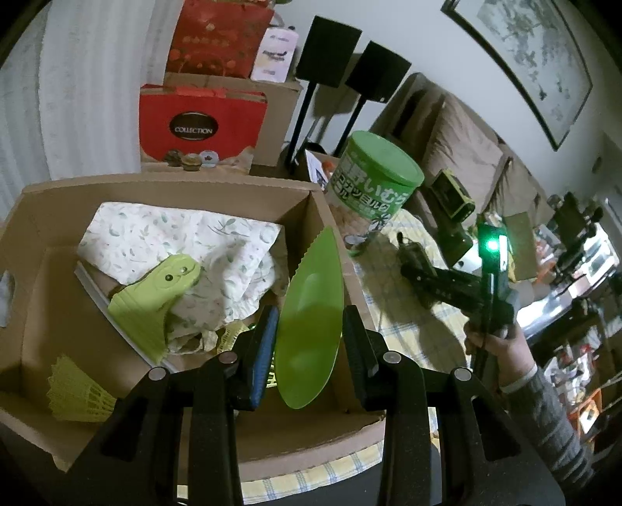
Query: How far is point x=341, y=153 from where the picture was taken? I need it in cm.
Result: 103.3 centimetres
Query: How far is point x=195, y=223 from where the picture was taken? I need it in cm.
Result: 21.4 centimetres
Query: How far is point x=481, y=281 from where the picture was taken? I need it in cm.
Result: 22.3 centimetres
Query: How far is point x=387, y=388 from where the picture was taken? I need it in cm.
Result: 6.8 centimetres
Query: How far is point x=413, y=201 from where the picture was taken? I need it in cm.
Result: 75.7 centimetres
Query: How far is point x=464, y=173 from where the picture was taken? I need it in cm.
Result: 85.6 centimetres
